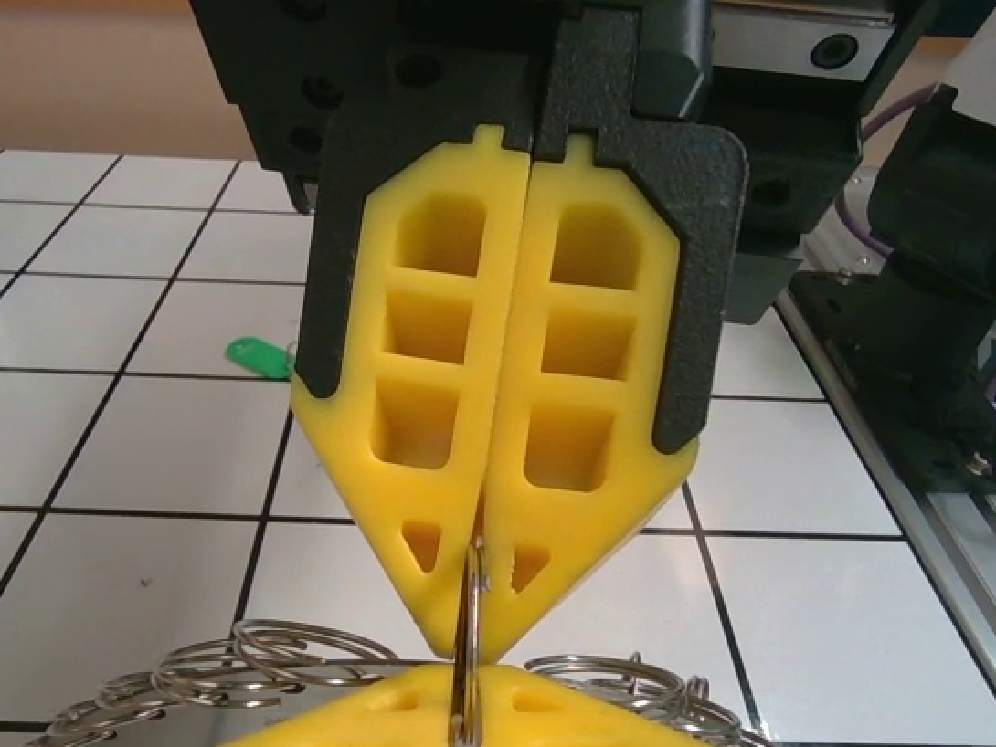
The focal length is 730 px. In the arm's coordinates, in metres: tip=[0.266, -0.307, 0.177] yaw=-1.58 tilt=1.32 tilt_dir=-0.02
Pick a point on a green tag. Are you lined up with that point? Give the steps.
Green tag: at (256, 358)
Going straight down, the gripper lands at: (467, 698)
Error right in the picture ≈ -0.112 m
Error up in the picture ≈ 0.289 m
Picture right, in the arm's axes = (cos(yaw), sin(yaw)) = (cos(-1.58), sin(-1.58)) = (-0.009, -1.000)
Picture up, in the arm's axes = (-sin(yaw), cos(yaw)) = (1.000, -0.009)
Move = error right × picture right + error up × picture up = -0.112 × (-0.009, -1.000) + 0.289 × (1.000, -0.009) = (0.290, 0.109) m
Target = tip + move = (0.266, -0.307) + (0.290, 0.109) = (0.556, -0.198) m
Distance to move = √(0.290² + 0.109²) = 0.310 m
Lined up (within 0.02 m)? 0.310 ≥ 0.02, so no
